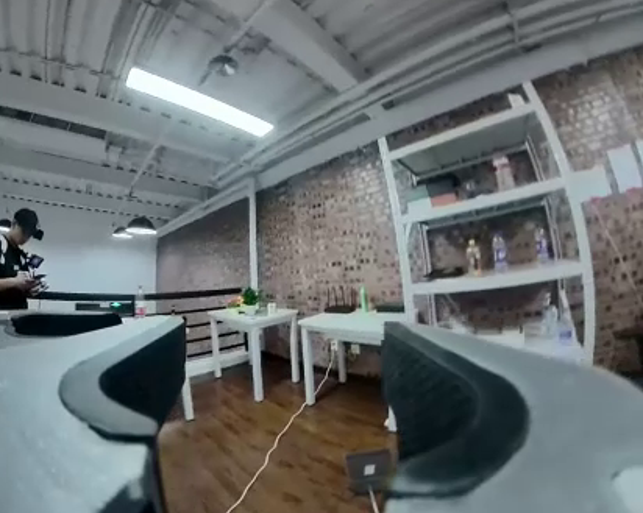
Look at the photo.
**Does the surface at x=163, y=262 or the surface at x=133, y=183 sit farther from the camera? Answer in JSON.**
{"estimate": "surface at x=163, y=262"}

**depth from camera for the surface at x=361, y=5
[metres] Answer in JSON.**
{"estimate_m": 1.1}

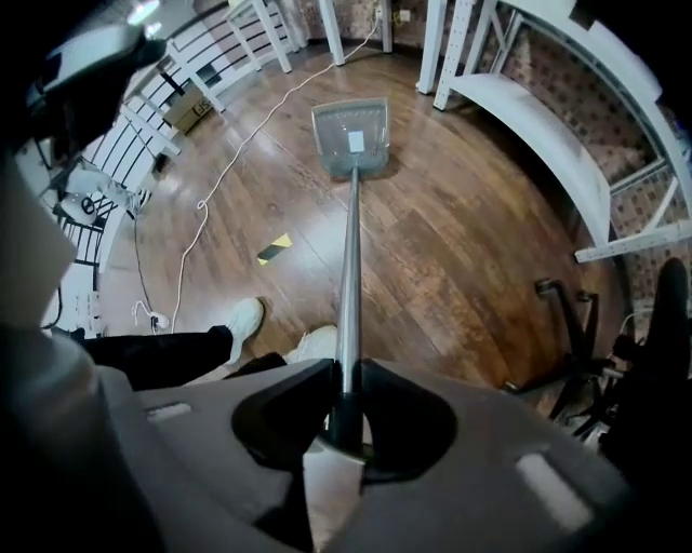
**depth from camera for the surface at x=285, y=278
[metres] Answer in JSON.**
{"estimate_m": 0.5}

